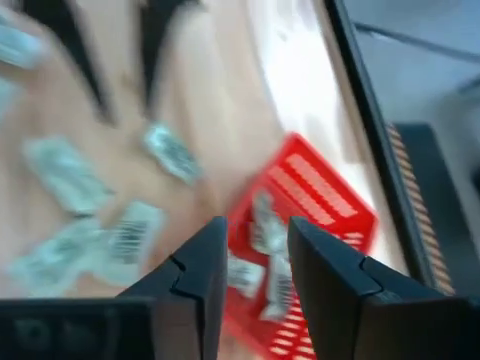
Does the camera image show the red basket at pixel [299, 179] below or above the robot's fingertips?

Above

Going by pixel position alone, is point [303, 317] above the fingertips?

No

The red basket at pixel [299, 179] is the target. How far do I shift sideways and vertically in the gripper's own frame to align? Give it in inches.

Right 1.8 inches / down 1.8 inches

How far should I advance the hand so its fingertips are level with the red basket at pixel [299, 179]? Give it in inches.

6.9 inches

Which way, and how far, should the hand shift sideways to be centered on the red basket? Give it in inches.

Right 1.8 inches

